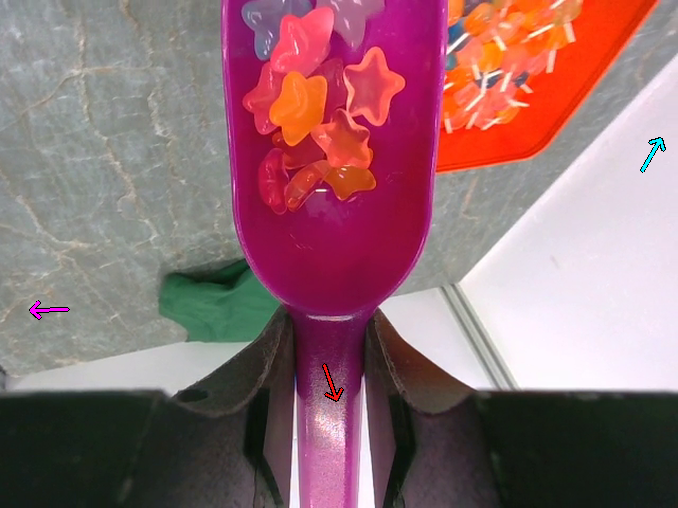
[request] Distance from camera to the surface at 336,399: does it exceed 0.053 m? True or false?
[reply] true
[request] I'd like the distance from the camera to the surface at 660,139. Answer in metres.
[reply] 0.480 m
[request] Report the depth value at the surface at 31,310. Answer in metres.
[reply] 0.402 m
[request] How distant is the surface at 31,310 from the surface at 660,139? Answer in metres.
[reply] 0.710 m
